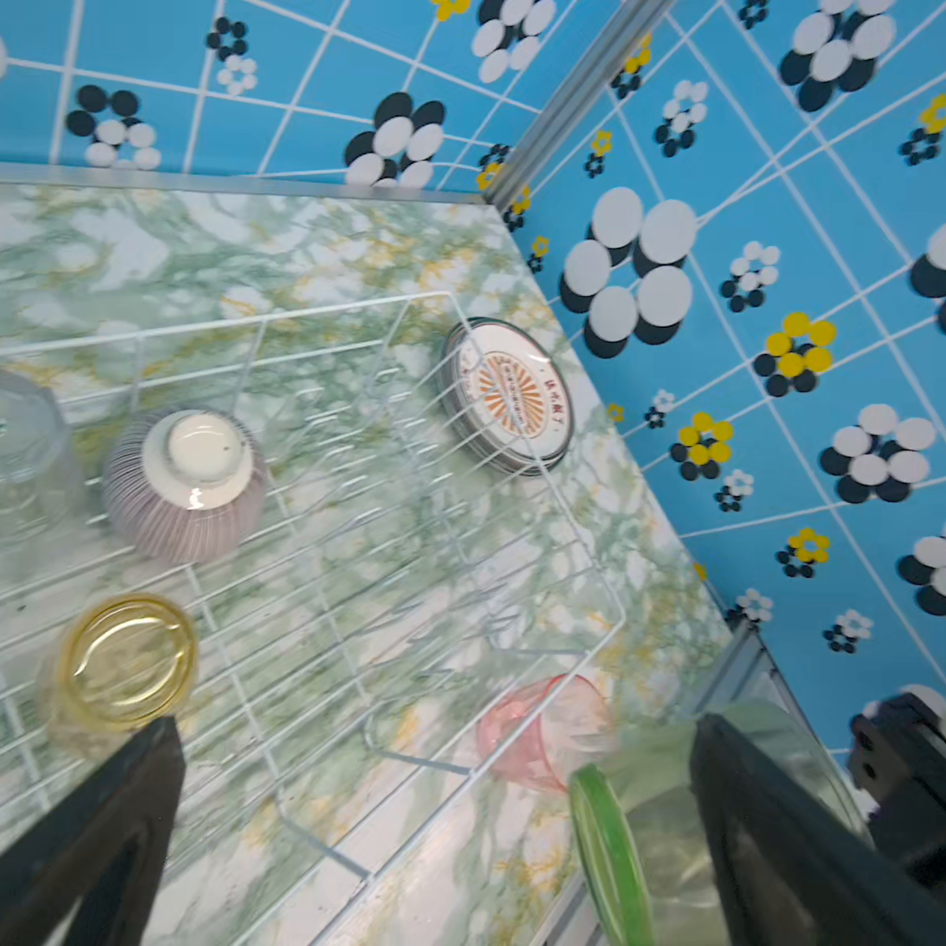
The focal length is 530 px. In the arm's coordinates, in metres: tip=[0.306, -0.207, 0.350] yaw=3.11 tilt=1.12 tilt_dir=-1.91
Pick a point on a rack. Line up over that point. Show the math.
Rack: at (414, 589)
Going straight down, the gripper lands at: (142, 788)
Gap right in the picture: about 0.193 m
Gap up in the picture: about 0.150 m
Picture right, in the arm's axes = (cos(yaw), sin(yaw)) = (cos(3.11), sin(3.11)) = (-1.000, 0.032)
Picture up, in the arm's axes = (-sin(yaw), cos(yaw)) = (-0.032, -1.000)
Move = gap right * picture right + gap up * picture up = 0.193 * (-1.000, 0.032) + 0.150 * (-0.032, -1.000) = (-0.198, -0.144) m
Goal = tip + move = (0.306, -0.207) + (-0.198, -0.144) = (0.108, -0.351) m
Distance to move = sqrt((-0.198)^2 + (-0.144)^2) = 0.245 m
Already lined up (within 0.02 m)? 0.245 >= 0.02, so no
